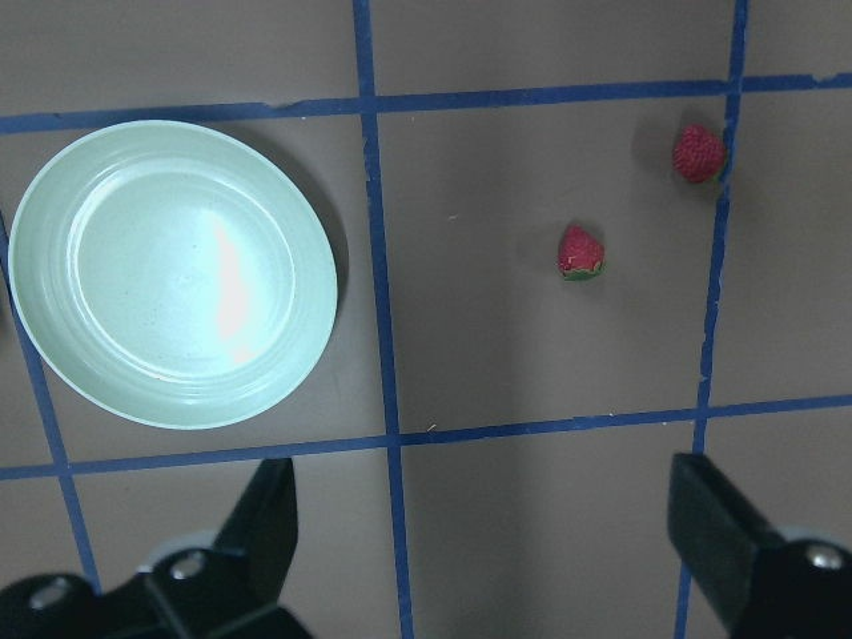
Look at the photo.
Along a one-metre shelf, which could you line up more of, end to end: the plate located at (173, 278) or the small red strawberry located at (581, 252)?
the small red strawberry
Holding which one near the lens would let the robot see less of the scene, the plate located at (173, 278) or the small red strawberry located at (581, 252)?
the plate
